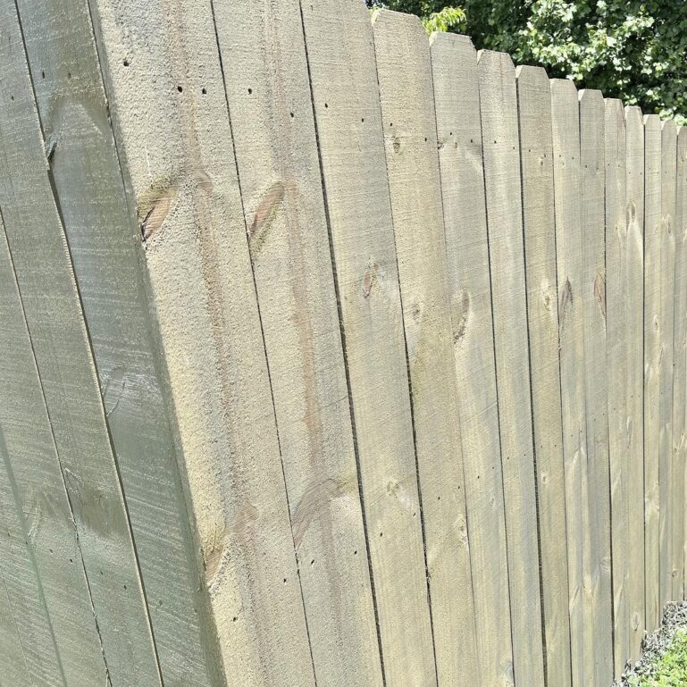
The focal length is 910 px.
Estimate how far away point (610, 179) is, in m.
2.690
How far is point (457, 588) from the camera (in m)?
2.160
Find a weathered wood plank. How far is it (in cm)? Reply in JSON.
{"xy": [618, 378], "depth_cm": 284.6}
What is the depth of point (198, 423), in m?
1.622
